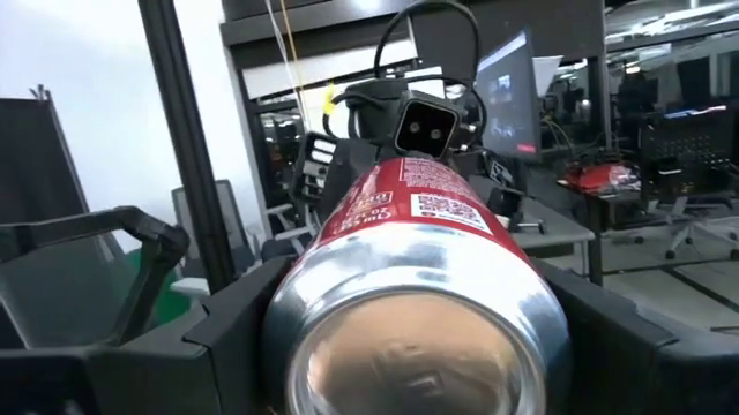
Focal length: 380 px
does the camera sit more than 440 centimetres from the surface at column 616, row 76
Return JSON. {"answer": false}
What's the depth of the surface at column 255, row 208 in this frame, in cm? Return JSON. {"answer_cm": 356.6}
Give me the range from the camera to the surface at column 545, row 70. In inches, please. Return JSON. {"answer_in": 110.2}
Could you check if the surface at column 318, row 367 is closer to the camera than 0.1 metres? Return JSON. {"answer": true}
